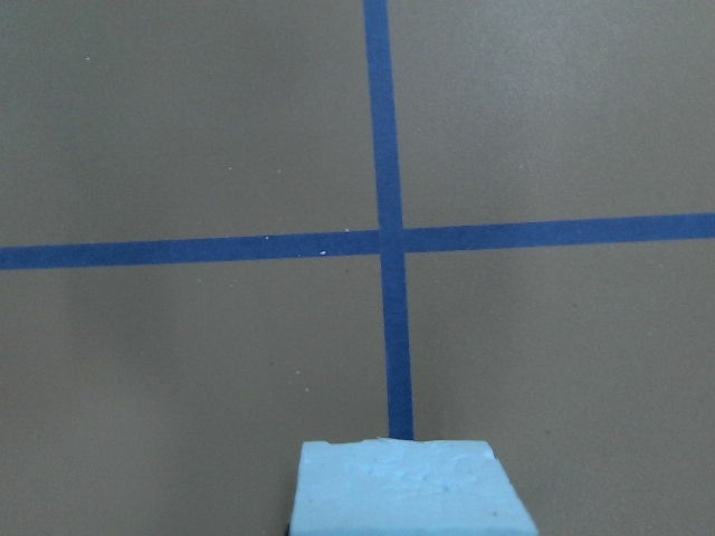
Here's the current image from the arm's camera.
the point at <62, 42> z-depth ... 8.9 inches
the point at <544, 240> z-depth ... 8.2 inches
lens-to-point at <294, 264> distance ... 8.4 inches
depth at the point at <611, 315> ... 8.0 inches
sensor-to-point at <480, 51> distance ... 8.4 inches
estimated depth of the point at <26, 93> ... 8.9 inches
